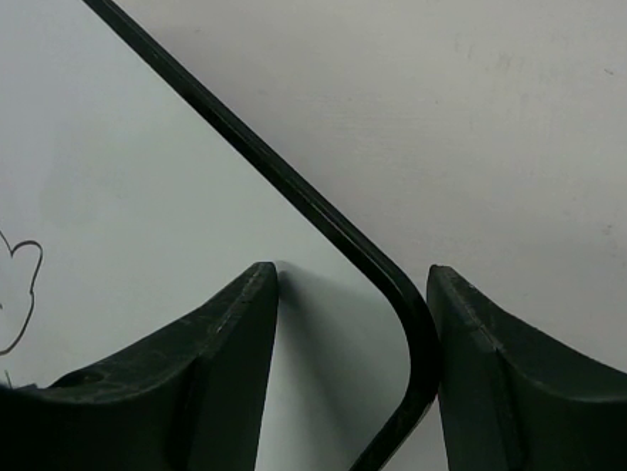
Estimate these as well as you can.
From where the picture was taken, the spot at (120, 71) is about one hundred eighty millimetres away.
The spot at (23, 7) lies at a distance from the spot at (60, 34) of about twenty-nine millimetres.
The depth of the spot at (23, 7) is two hundred fourteen millimetres.
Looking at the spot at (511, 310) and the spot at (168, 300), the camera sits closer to the spot at (168, 300).
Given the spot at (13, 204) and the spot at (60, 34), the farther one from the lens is the spot at (13, 204).
